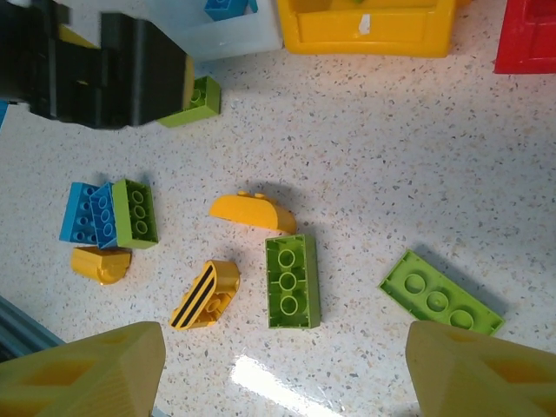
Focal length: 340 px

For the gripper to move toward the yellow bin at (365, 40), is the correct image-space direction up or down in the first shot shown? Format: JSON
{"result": "up"}
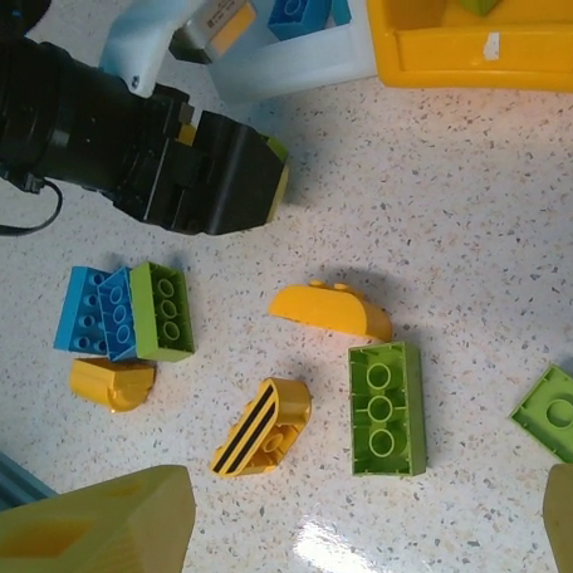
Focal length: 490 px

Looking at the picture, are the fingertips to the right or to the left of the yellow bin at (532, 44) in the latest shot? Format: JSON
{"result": "left"}
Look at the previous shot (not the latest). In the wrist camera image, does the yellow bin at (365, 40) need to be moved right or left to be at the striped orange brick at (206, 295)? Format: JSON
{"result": "left"}
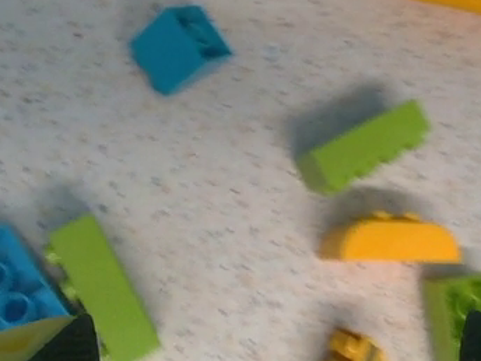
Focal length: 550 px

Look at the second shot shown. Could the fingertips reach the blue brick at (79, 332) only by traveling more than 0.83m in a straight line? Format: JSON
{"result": false}
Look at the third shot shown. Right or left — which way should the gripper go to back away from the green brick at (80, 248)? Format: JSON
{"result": "right"}
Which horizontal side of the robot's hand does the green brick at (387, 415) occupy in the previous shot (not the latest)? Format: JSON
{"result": "right"}
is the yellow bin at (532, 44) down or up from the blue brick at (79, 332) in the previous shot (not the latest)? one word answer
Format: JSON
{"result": "up"}
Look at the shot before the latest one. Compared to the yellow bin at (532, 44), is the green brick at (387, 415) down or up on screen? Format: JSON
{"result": "down"}
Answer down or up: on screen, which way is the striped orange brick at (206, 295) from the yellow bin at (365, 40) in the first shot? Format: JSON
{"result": "down"}
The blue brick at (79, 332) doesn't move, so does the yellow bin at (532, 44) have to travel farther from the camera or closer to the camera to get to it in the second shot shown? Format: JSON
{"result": "farther"}
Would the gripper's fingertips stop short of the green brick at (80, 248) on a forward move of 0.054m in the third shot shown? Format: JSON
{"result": true}
